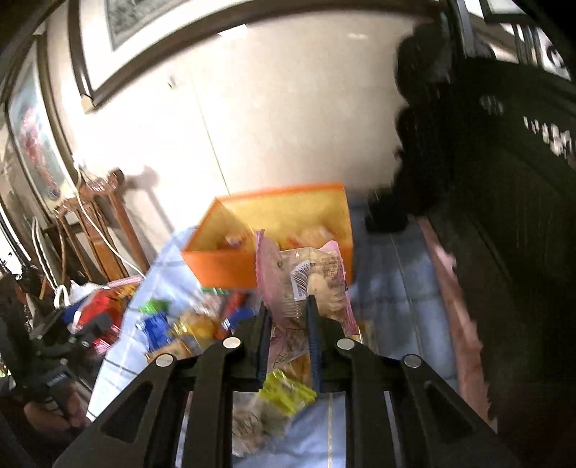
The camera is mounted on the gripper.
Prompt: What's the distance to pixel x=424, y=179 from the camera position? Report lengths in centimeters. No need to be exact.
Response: 40 cm

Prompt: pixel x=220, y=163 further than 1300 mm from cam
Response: No

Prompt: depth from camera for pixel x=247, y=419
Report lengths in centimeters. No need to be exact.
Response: 22 cm

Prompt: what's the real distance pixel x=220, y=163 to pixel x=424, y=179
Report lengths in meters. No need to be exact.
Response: 0.50 m

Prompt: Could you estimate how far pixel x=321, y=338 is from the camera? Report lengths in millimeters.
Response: 80 mm

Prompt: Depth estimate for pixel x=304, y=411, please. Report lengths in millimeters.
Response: 263 mm

